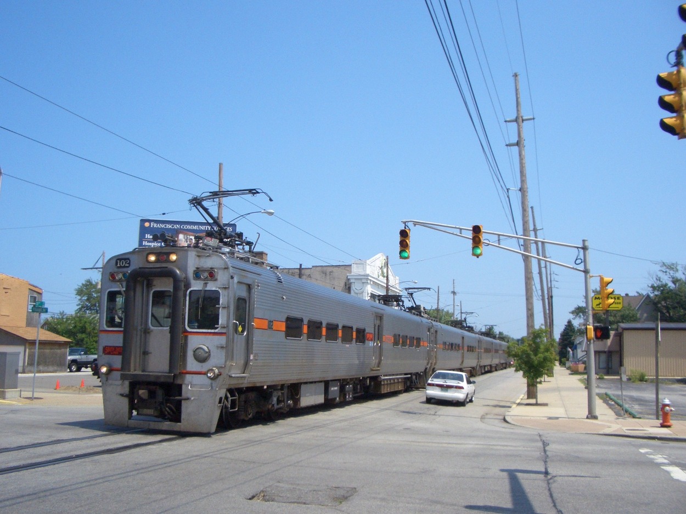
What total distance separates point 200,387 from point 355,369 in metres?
9.71

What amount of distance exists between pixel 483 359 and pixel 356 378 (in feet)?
117

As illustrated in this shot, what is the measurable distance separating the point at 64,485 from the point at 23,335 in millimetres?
38993

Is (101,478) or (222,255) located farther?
(222,255)

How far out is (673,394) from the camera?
104 feet

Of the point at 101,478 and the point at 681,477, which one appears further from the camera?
the point at 681,477

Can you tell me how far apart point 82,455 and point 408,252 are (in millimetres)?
12626

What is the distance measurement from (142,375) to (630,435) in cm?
1214

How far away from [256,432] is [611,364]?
4964cm

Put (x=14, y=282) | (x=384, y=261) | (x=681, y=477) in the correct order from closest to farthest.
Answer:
(x=681, y=477), (x=14, y=282), (x=384, y=261)

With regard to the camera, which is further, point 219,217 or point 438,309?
point 438,309

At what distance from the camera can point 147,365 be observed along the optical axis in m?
12.4

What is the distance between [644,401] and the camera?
89.7ft

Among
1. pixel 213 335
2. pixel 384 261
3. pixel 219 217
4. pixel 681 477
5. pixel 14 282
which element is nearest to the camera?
pixel 681 477

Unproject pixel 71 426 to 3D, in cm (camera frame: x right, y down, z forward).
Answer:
(-554, 346, 1302)

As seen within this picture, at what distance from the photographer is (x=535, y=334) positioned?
26266 mm

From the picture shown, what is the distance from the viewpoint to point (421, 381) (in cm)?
3275

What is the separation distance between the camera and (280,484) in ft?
28.1

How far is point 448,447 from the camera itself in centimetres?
1303

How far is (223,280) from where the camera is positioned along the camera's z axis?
1242cm

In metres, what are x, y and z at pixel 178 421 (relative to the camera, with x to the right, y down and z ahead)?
(-3.20, 3.21, 12.45)

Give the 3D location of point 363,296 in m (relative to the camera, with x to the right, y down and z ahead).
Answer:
(1.79, 3.51, 57.22)

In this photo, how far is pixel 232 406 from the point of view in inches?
531
